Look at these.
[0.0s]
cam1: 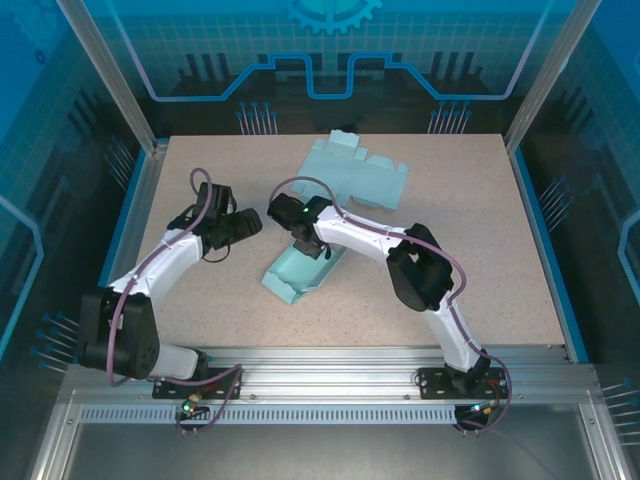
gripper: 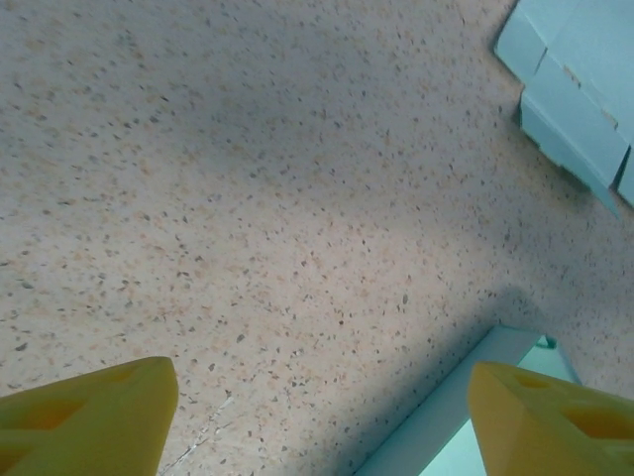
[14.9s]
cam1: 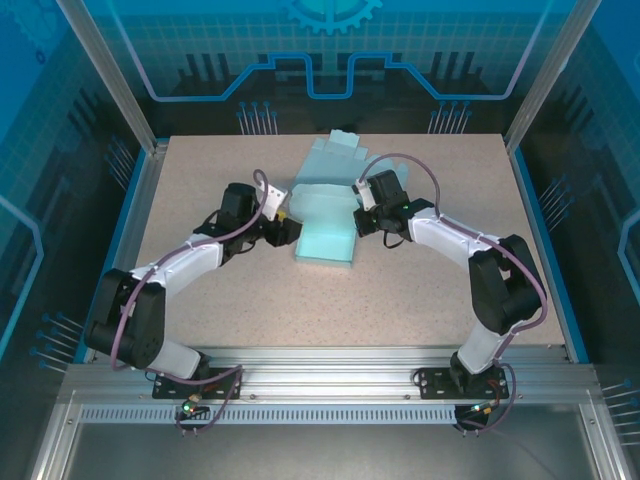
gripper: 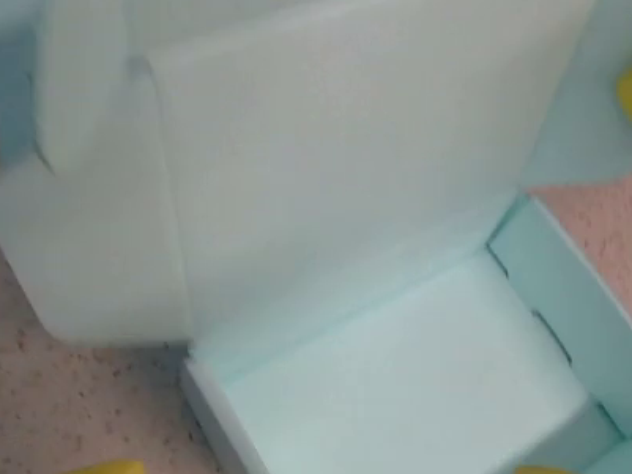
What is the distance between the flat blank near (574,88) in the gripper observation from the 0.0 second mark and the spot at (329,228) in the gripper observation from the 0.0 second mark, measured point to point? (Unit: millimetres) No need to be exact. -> approx. 216 millimetres
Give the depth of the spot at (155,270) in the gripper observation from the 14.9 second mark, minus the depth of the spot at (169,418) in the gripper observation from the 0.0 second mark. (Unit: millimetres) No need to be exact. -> 64 millimetres
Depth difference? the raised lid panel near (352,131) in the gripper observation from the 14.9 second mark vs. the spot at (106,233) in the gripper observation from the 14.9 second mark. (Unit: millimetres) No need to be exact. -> approx. 22 millimetres
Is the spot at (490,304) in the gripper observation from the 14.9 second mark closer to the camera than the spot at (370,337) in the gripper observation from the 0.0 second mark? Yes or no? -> no
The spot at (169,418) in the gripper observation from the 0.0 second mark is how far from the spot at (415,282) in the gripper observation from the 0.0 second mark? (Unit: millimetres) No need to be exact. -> approx. 164 millimetres
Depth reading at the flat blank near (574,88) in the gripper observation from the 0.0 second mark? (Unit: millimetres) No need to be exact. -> approx. 274 millimetres
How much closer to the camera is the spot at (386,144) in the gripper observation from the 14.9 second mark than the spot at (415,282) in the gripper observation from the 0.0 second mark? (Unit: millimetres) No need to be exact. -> 51 millimetres
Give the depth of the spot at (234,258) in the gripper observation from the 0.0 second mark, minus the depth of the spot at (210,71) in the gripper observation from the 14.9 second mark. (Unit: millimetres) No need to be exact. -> 70 millimetres
